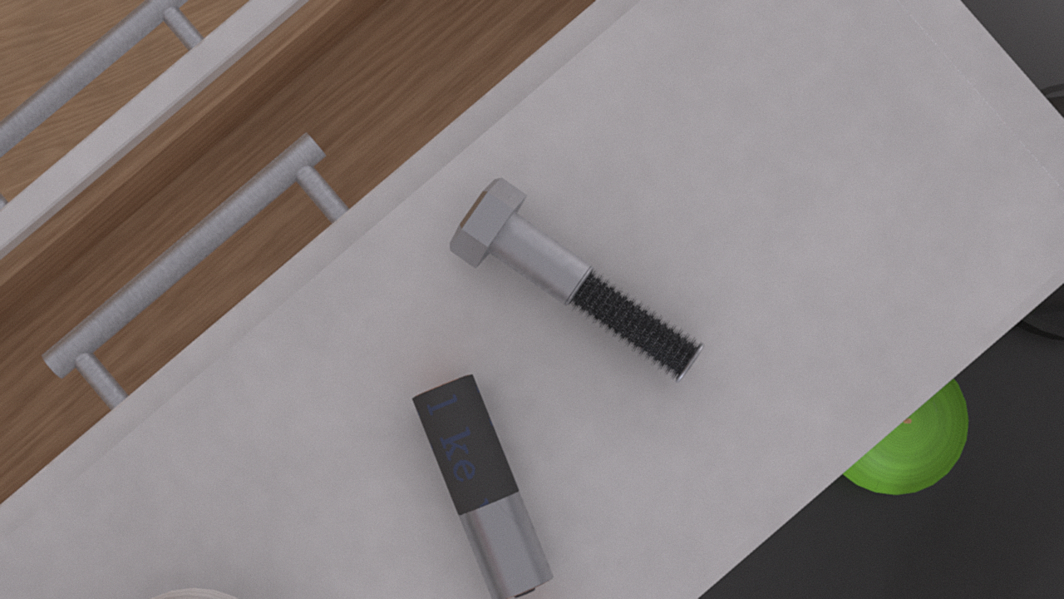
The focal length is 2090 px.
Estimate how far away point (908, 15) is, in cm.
68.5
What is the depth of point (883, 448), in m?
1.08
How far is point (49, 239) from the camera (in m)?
0.80
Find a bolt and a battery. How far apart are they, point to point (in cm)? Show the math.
Bolt: pixel (564, 275), depth ≈ 65.9 cm
Battery: pixel (483, 488), depth ≈ 65.5 cm
Offset in the image plane ≈ 7.2 cm
Depth offset = 65.9 − 65.5 = 0.4 cm
Total distance = √(offset in the image plane² + depth offset²) = √(7.2² + 0.4²) = 7.2 cm
